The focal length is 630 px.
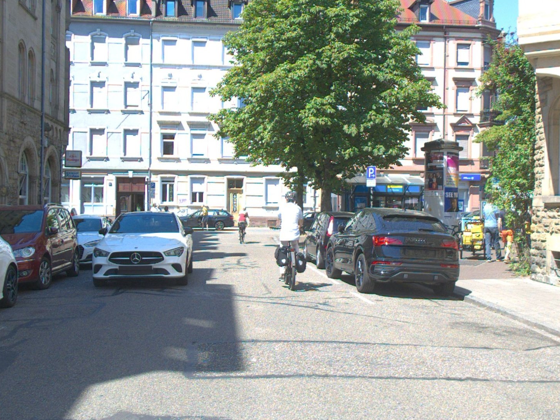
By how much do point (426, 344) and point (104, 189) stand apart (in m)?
44.9

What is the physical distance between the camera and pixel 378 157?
2336 centimetres

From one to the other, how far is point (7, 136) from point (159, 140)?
88.6 feet

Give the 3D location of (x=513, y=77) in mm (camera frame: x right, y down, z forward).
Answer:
(5431, -2932, 14569)

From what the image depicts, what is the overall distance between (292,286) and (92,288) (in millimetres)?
3804

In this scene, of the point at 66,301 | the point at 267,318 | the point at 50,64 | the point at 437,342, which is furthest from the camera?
the point at 50,64

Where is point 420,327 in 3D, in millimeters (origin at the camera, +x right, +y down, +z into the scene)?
(1890, 1510, 8437)

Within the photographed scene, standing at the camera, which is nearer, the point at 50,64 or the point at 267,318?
the point at 267,318

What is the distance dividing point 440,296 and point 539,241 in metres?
3.33

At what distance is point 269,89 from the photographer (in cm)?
2186

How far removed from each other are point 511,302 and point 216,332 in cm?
595

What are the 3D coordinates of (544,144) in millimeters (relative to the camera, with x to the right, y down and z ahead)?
(5841, -1377, 13870)

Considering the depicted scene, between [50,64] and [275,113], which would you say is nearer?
[275,113]

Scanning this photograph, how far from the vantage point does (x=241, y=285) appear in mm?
12532

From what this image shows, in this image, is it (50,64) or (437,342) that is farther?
(50,64)

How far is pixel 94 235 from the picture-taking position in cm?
1689

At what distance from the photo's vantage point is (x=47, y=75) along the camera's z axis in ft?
91.7

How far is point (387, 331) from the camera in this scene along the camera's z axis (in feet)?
26.3

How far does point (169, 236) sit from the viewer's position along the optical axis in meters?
12.5

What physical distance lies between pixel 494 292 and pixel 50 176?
2355 centimetres

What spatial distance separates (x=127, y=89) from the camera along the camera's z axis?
49818mm

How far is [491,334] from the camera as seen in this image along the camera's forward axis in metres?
8.23

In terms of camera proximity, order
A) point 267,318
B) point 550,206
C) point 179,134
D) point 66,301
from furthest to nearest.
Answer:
point 179,134 → point 550,206 → point 66,301 → point 267,318
